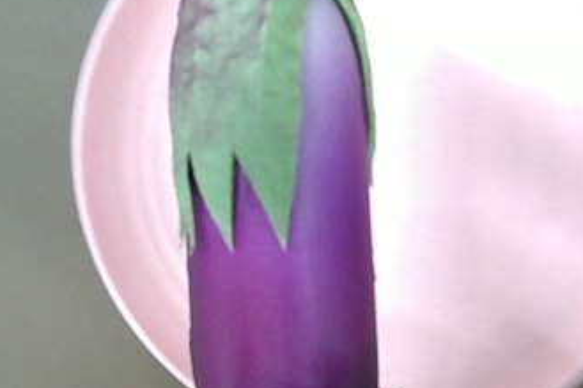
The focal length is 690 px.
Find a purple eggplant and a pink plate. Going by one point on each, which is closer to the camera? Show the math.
Purple eggplant: pixel (270, 69), depth ≈ 10.7 cm
Pink plate: pixel (525, 190), depth ≈ 23.0 cm
Comparison: 10.7 < 23.0
Closer: purple eggplant
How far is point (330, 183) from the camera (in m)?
0.114
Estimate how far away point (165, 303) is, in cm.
25.3
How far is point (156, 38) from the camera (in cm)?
23.9
